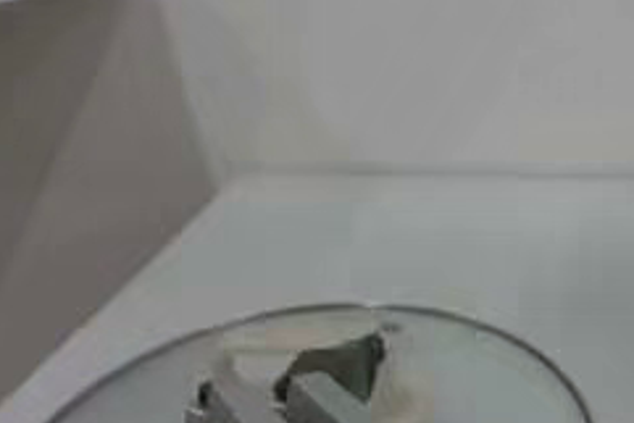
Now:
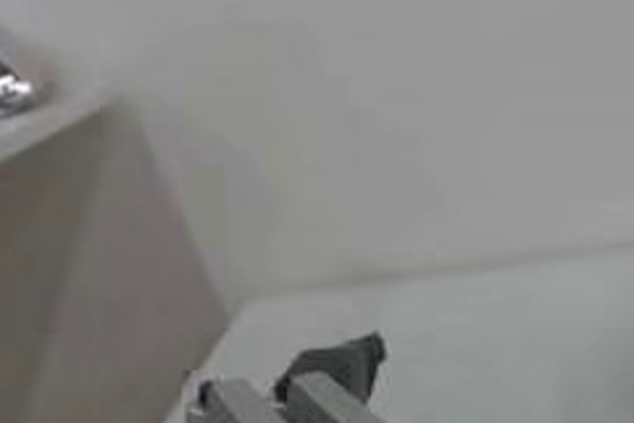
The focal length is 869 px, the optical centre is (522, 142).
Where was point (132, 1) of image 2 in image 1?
out of view
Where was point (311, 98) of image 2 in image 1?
out of view
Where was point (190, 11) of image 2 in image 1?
out of view
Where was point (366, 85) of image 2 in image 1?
out of view
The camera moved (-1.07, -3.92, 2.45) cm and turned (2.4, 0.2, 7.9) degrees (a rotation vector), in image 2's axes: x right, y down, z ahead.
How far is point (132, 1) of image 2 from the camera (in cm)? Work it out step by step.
Same point in image 1: out of view, so can't triangulate
Depth by eye ≈ 68.7 cm
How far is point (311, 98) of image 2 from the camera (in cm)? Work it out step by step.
Same point in image 1: out of view, so can't triangulate
Depth by eye ≈ 70.7 cm
